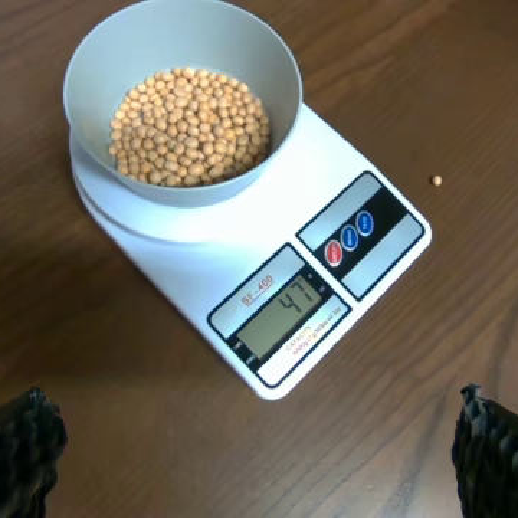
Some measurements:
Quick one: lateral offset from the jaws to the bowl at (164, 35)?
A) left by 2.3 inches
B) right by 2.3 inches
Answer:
A
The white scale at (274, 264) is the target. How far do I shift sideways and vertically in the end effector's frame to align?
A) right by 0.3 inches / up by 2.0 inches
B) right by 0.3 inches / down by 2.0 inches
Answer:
B
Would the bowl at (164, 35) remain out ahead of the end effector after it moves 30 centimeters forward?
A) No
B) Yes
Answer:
A
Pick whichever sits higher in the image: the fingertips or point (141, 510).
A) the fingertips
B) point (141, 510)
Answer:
A
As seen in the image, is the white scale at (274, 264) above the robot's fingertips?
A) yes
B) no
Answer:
A
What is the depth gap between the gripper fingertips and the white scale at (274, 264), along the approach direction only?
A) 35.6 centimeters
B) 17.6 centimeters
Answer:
B
